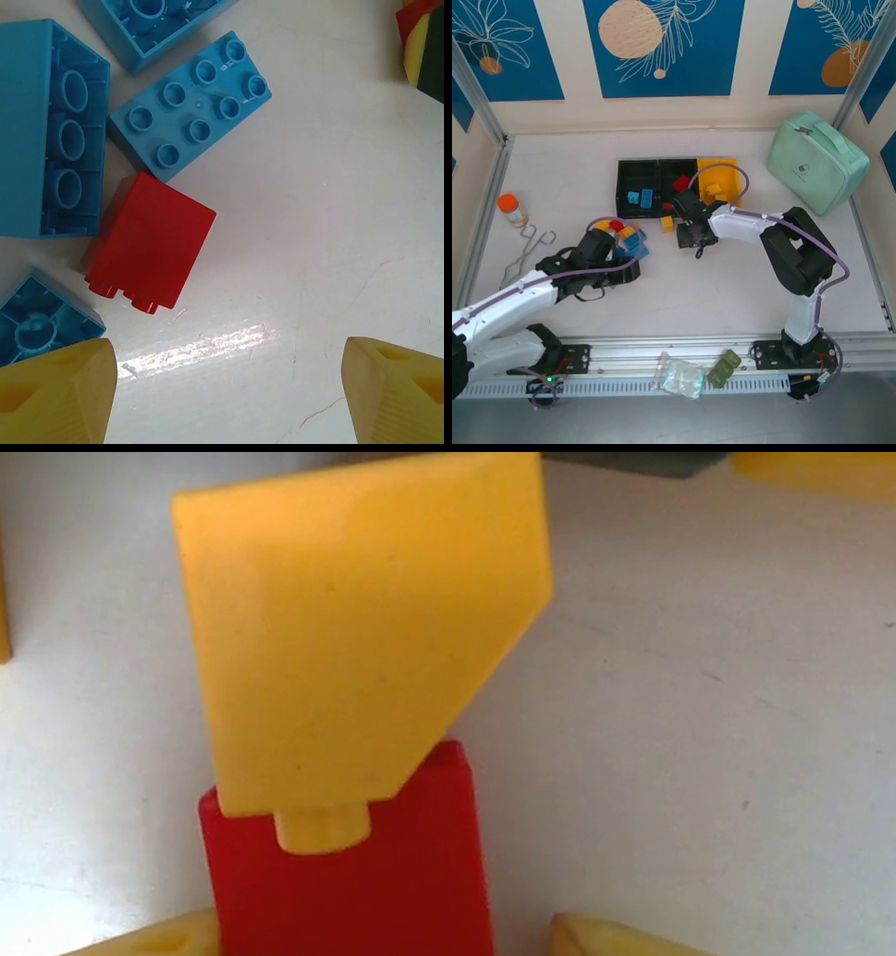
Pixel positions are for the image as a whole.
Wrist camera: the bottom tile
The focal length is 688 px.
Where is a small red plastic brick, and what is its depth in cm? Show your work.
Position in the image: (354, 953)
Edges: (221, 951), (489, 912)
Span in pixels = sqrt((489 - 221)^2 + (951 - 912)^2) = 271 px
Actual span: about 3.1 cm
Distance from the camera = focal length * actual span / span in pixels = 688 * 3.1 / 271 = 7.9 cm
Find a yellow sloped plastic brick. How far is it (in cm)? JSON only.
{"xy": [354, 613], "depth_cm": 5.8}
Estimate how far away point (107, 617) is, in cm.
9.1
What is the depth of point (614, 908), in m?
0.093
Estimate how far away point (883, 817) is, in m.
0.090
